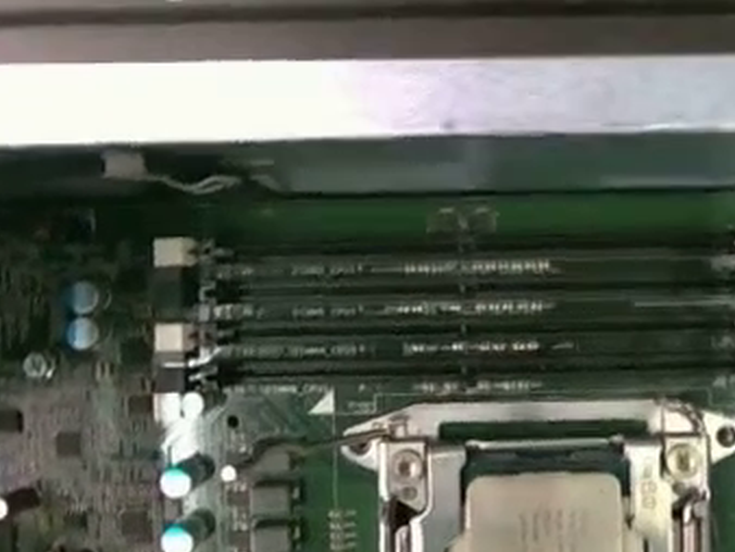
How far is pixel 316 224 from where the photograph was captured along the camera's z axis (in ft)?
0.731

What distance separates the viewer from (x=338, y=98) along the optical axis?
72mm

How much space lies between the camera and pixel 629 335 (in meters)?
0.212

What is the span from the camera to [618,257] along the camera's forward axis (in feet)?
0.695

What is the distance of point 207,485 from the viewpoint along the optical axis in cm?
22.8

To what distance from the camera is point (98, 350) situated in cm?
23.2

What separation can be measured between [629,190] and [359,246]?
0.228 feet

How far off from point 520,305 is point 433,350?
25 mm

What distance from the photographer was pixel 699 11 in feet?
0.221

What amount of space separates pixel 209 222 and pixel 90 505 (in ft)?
0.259

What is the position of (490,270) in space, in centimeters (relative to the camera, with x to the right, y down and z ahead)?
(3.1, -0.1, 21.7)

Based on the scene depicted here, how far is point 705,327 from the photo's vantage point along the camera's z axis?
208 mm

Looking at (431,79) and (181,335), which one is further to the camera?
(181,335)

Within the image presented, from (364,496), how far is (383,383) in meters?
0.029

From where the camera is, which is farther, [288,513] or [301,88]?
[288,513]

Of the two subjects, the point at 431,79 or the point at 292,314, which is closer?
the point at 431,79

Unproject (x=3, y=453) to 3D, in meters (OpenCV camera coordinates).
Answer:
(-0.092, 0.046, 0.235)
